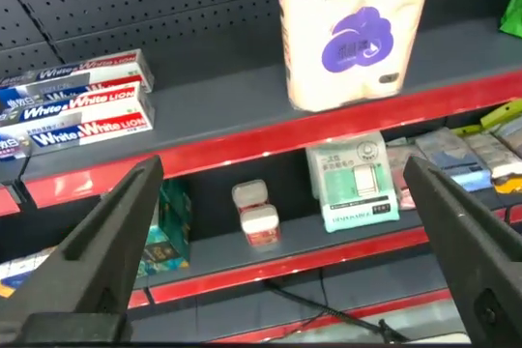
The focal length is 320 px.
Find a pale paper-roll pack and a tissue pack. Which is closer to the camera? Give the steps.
Pale paper-roll pack: at (349, 37), depth ≈ 34.6 cm
Tissue pack: at (353, 179), depth ≈ 71.6 cm
Compare the depths: 34.6 < 71.6
Closer to the camera: pale paper-roll pack
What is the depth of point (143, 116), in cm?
41.9
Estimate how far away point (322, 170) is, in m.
0.714
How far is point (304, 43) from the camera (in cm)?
34.8
